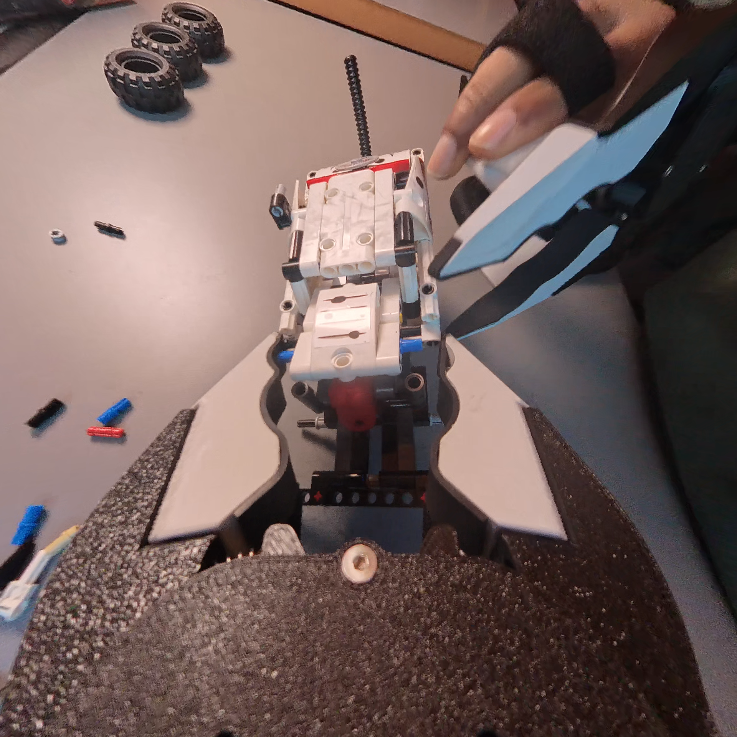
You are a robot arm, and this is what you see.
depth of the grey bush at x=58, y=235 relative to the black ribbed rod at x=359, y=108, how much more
approx. 0.039 metres
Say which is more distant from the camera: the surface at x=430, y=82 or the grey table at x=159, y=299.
the surface at x=430, y=82
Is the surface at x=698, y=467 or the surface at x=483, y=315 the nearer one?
the surface at x=483, y=315
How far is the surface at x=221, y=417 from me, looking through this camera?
approx. 0.087 metres
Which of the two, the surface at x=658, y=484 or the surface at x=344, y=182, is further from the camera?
the surface at x=658, y=484
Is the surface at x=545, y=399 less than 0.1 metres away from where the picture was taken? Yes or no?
no
